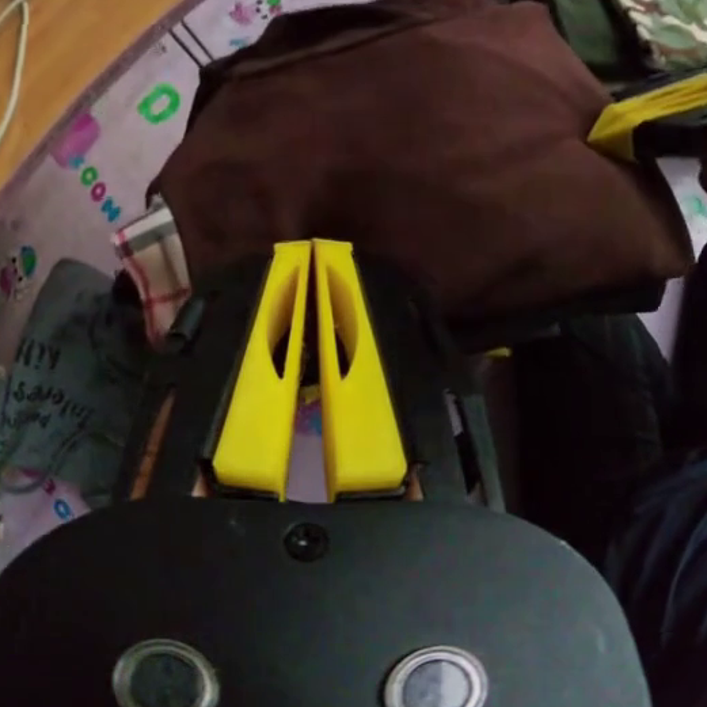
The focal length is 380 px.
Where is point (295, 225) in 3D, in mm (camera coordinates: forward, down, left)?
(206, -72, 33)

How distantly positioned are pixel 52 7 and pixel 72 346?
23.16 inches

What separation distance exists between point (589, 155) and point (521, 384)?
513mm

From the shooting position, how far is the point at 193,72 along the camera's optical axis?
728 mm

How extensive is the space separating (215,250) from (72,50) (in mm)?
364

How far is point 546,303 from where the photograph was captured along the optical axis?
0.719ft

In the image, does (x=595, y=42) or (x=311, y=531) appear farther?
(x=595, y=42)

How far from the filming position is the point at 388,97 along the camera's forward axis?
0.737 feet

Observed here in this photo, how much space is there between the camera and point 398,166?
207mm

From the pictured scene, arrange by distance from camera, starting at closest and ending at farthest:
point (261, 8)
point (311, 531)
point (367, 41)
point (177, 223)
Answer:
point (311, 531) → point (177, 223) → point (367, 41) → point (261, 8)

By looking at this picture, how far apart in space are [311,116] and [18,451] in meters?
0.85

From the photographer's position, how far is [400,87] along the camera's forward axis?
225 millimetres

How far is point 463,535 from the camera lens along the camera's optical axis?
58mm

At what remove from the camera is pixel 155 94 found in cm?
72.4

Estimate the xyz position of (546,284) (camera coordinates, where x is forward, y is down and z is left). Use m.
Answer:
(0.212, -0.035, -0.115)

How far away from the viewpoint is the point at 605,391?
1.807 feet

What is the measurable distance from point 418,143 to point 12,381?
0.78m

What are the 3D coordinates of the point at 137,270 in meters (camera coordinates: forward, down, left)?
(0.204, -0.046, 0.131)

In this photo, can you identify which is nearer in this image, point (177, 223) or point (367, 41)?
point (177, 223)

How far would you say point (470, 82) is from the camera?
8.72 inches

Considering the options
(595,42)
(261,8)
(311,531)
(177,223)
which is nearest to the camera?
(311,531)

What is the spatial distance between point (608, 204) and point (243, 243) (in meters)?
0.23

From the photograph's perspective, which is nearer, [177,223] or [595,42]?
[177,223]
